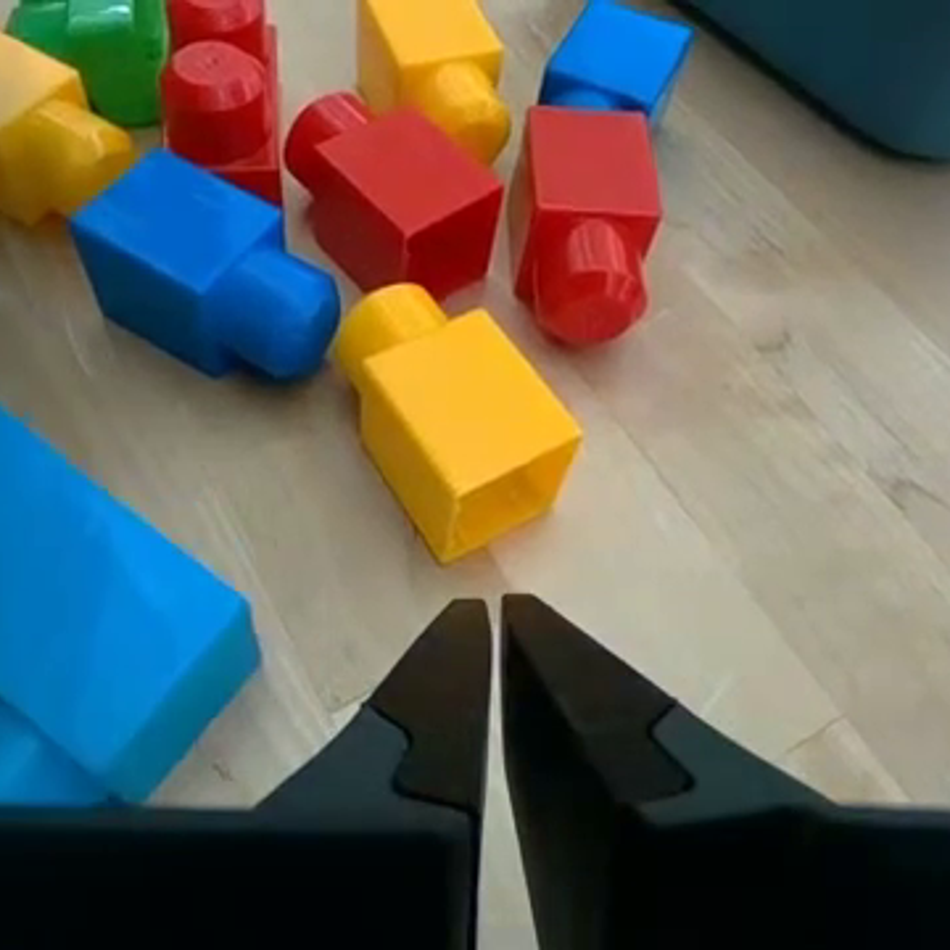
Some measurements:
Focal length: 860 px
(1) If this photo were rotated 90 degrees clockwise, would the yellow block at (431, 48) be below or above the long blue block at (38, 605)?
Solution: Below
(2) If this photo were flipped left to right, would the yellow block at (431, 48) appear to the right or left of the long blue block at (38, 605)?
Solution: Left
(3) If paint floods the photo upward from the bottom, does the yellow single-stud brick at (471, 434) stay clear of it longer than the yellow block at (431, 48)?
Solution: No
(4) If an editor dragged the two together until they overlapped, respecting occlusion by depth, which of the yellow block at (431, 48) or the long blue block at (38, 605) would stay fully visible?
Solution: The long blue block
